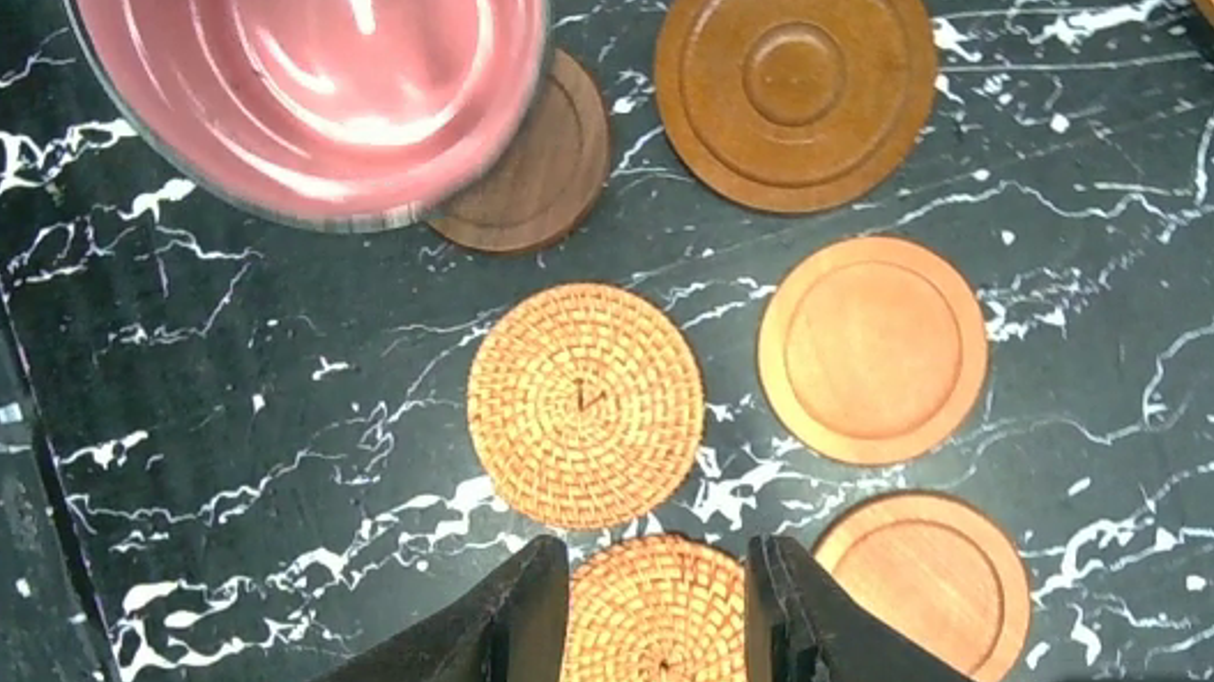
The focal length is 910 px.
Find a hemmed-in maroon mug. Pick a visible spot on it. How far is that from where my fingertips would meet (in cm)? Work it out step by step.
Where the fingertips would meet: pixel (654, 551), depth ≈ 14.9 cm
Hemmed-in maroon mug: pixel (325, 49), depth ≈ 17.3 cm
Forward = object depth - fingertip depth = 17.3 - 14.9 = 2.4 cm
Right of the fingertips ≈ -6.5 cm
Down from the fingertips ≈ -9.3 cm
Total distance = √(forward² + right² + down²) = √(2.4² + (-6.5)² + (-9.3)²) = 11.6 cm
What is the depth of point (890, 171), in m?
0.348
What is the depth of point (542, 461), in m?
0.367
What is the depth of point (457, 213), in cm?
36.5
